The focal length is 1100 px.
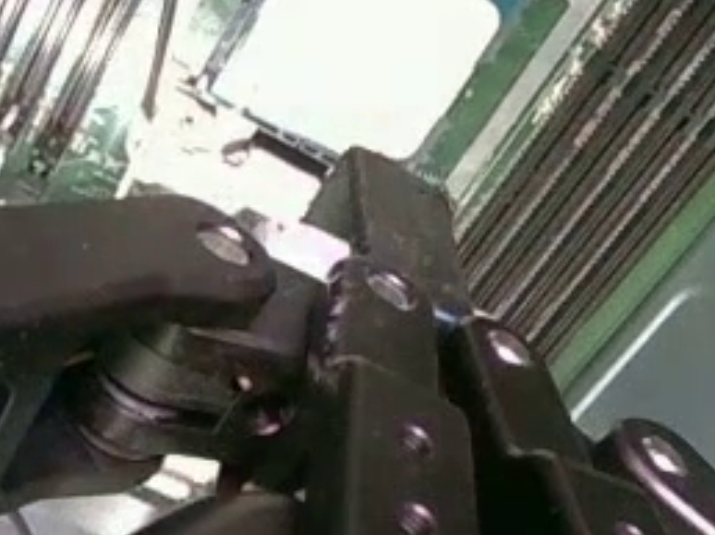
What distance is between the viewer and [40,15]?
0.226 meters

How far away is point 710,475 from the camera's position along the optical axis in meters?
0.123

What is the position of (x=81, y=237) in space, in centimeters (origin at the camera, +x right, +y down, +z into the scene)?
(-2.6, -0.3, 10.1)

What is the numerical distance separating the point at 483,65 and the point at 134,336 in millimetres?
143

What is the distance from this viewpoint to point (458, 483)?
9.1 cm

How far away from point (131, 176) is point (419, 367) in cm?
14.7

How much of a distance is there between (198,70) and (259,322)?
0.130m

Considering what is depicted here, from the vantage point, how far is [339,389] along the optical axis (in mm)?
96

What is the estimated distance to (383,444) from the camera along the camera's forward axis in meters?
0.090

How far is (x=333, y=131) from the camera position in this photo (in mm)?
233

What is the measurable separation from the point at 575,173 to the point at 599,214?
0.041ft

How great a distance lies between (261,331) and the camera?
11.1 cm

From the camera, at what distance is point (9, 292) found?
88mm

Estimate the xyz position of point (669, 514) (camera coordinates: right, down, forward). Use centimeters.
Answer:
(3.2, 2.5, 11.3)

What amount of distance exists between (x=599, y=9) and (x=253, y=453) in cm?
15.1

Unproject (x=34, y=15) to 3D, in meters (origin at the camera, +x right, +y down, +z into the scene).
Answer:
(-0.067, -0.053, 0.226)

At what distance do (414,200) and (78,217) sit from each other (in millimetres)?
63

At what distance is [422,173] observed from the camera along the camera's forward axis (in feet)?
0.804
